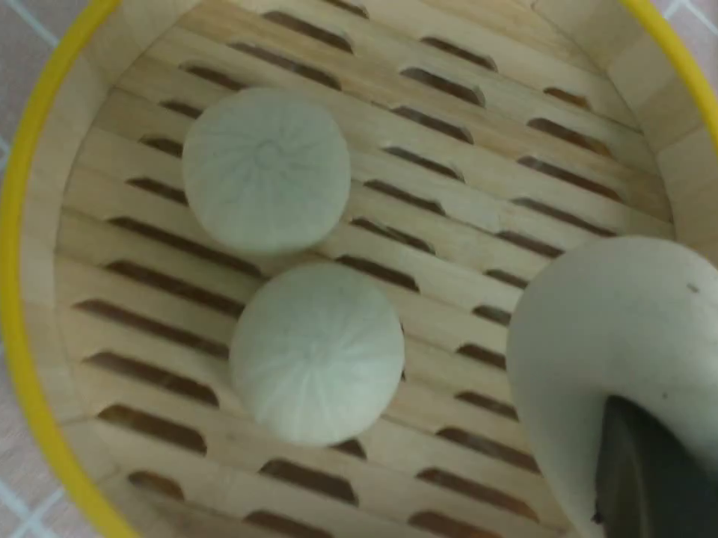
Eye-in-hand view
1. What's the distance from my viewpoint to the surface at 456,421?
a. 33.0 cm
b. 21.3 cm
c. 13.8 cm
b.
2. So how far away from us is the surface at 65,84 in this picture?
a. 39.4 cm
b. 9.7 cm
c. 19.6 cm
c.
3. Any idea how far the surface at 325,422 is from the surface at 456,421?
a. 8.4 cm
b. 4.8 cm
b.
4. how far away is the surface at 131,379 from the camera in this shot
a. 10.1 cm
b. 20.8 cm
b.
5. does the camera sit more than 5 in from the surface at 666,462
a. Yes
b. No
b.
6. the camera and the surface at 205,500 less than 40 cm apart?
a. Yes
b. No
a.
